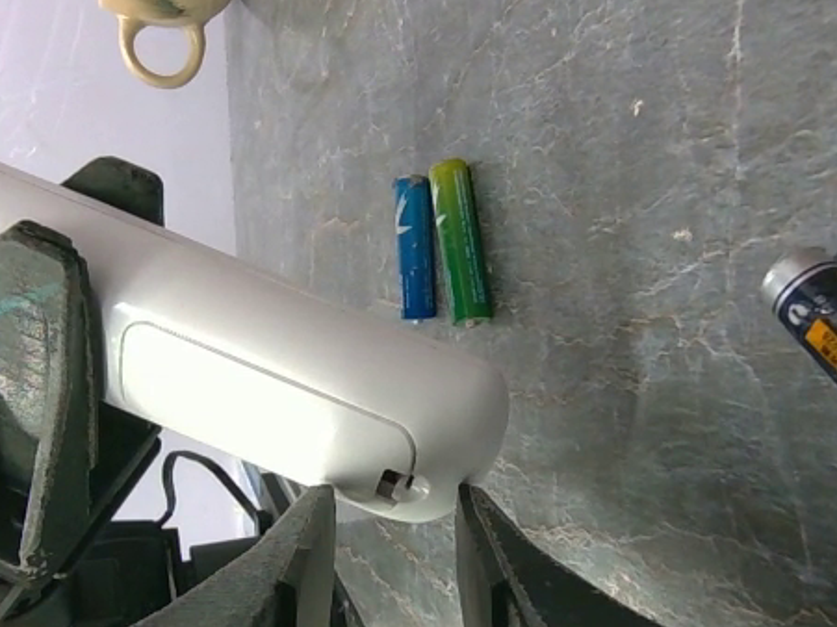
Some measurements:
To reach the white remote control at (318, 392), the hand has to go left.
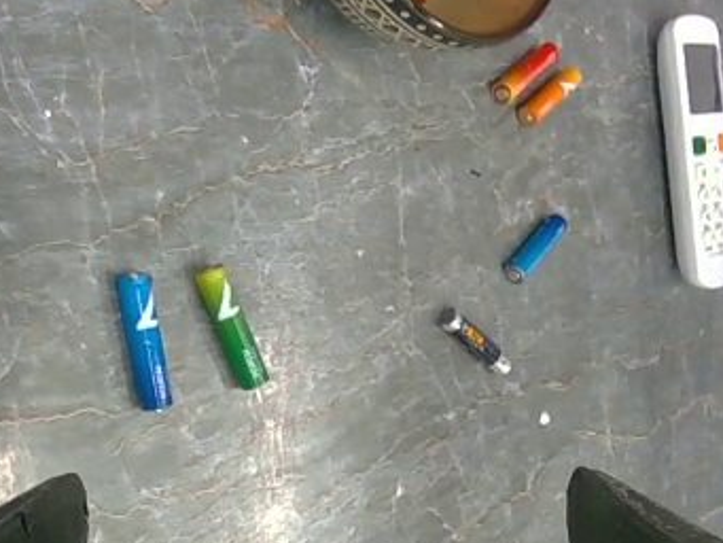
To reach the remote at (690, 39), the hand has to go right.
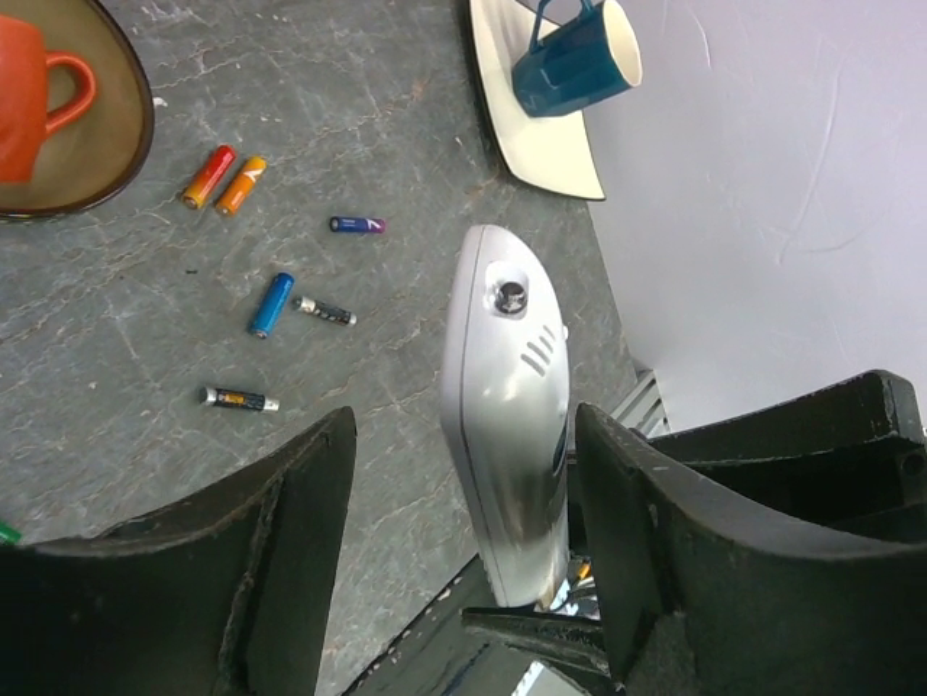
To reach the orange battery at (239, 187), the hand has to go left.
